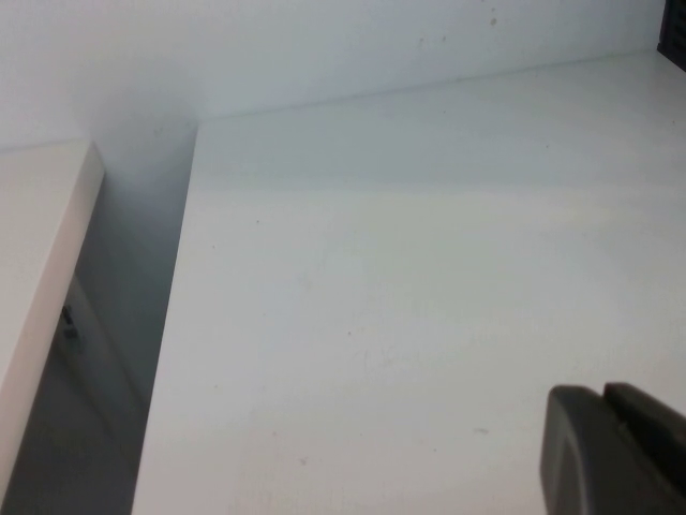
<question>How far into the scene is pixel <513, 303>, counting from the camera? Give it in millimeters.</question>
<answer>Roughly 360 mm.</answer>
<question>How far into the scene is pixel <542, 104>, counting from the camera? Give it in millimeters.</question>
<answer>Roughly 529 mm.</answer>
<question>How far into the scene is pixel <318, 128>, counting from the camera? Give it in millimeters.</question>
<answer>Roughly 547 mm.</answer>
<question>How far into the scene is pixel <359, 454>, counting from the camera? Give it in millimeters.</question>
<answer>Roughly 298 mm.</answer>
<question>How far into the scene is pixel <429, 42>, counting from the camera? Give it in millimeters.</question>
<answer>Roughly 561 mm.</answer>
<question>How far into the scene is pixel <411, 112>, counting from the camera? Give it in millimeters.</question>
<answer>Roughly 549 mm.</answer>
